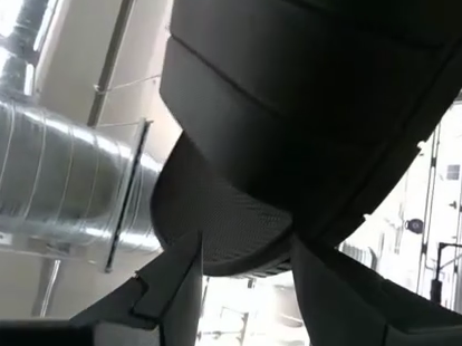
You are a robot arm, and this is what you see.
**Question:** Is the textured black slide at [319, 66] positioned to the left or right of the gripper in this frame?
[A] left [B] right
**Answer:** [B]

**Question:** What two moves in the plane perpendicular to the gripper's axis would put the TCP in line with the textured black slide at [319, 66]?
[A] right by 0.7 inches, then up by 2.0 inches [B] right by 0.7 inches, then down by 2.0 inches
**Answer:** [A]

